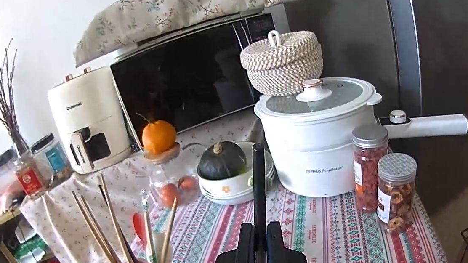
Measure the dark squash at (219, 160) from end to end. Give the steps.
True size ≈ 9.8 cm
Endpoints: (200, 160), (246, 160)
Size in the image = 246 - 200 = 46 px
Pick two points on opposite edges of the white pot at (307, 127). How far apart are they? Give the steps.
True size ≈ 21.8 cm
Endpoints: (309, 80), (348, 191)
Size in the image = √((348 - 309)² + (191 - 80)²) = 118 px
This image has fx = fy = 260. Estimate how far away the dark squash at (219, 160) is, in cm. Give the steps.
Distance from the camera = focal length · true size / size in the image = 260 · 9.8 / 46 = 55.4 cm
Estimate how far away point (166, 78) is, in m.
0.598
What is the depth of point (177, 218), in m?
0.547
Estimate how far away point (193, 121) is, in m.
0.676
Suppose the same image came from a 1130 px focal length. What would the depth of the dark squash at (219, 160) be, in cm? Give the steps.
Distance from the camera = focal length · true size / size in the image = 1130 · 9.8 / 46 = 240.7 cm
